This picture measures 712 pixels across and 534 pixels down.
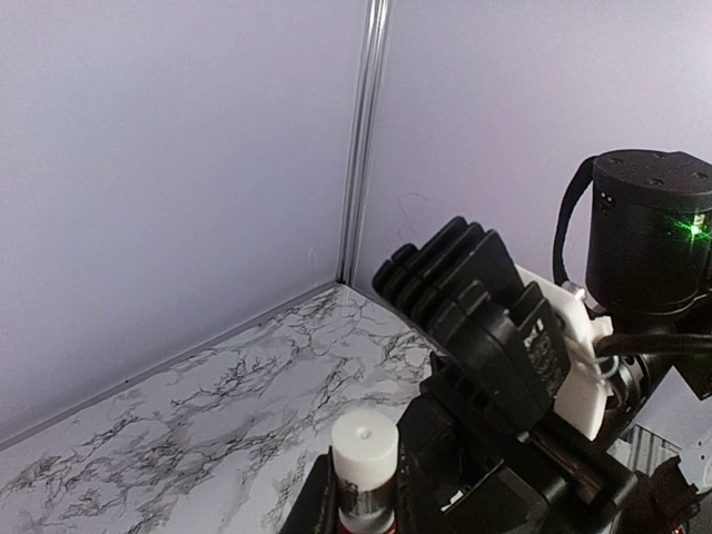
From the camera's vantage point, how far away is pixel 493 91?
0.556 meters

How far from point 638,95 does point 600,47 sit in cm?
9.1

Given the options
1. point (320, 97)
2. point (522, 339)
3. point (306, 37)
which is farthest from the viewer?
point (320, 97)

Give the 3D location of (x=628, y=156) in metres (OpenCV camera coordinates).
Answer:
(0.117, -0.052, 0.133)

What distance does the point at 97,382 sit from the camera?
1.638 ft

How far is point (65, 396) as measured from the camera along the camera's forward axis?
453mm

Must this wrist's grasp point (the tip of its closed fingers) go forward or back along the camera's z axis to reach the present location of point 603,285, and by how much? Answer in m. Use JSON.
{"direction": "forward", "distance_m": 0.044}

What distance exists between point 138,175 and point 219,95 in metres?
0.169

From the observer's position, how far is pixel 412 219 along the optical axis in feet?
2.460

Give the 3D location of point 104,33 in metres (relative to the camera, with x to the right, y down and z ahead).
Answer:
(-0.319, -0.296, 0.321)

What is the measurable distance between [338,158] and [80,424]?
67.9 centimetres

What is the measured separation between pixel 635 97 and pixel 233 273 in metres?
0.728

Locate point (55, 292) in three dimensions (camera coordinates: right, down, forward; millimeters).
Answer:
(-431, 25, 404)

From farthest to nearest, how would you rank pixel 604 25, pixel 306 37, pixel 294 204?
pixel 294 204 > pixel 306 37 > pixel 604 25

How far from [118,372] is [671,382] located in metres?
0.951

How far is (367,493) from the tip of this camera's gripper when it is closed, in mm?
20

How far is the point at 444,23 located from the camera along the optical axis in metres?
0.562

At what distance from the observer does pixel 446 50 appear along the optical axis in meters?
0.581

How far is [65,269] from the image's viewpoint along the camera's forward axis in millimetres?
407

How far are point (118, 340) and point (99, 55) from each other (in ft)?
1.398

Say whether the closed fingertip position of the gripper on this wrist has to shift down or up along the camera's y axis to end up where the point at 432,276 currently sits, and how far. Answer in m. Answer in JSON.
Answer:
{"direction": "up", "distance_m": 0.053}

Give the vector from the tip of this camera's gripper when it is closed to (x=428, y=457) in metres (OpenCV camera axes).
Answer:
(0.023, 0.014, 0.032)

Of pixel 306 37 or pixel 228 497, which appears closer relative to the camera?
pixel 228 497

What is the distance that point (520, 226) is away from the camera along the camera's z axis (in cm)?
60.6

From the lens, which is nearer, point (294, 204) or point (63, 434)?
point (63, 434)

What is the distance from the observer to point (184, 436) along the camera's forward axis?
1.517 ft
